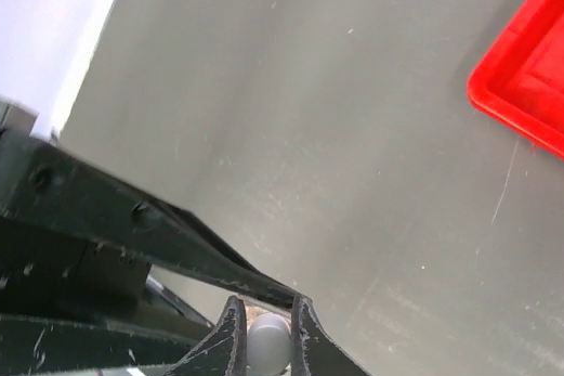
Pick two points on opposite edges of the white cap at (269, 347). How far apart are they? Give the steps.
Real size ≈ 2.2 cm
Opposite edges: (269, 312), (269, 375)
Size in pixels = 375 - 312 = 63 px
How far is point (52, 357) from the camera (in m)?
0.13
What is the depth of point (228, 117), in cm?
52.5
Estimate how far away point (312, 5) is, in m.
0.48
